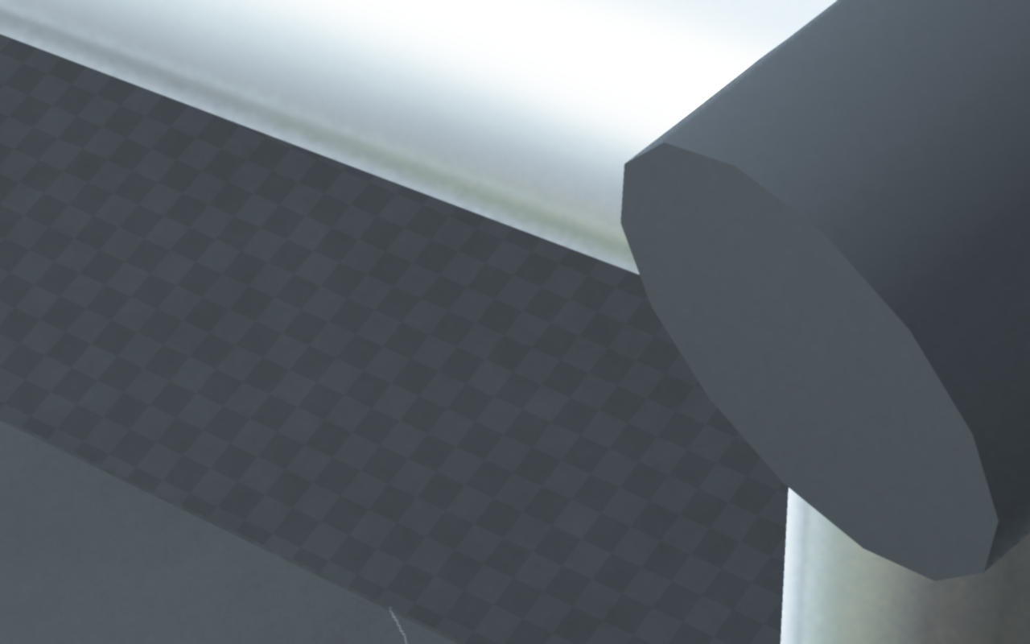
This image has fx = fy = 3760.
The surface at (626, 275) is how far from the camera?
222.5 cm
How far apart, point to point, are the surface at (626, 275) and the surface at (1021, 366)?
172.9 cm
What's the as-the-crow-flies distance from the surface at (903, 55) to the surface at (1018, 556)?
9.9 cm
How far into the scene is the surface at (903, 55), counting from the camera?
50.7 cm
Is the surface at (737, 272) or is the surface at (211, 447) the farther one from the camera?
The surface at (211, 447)
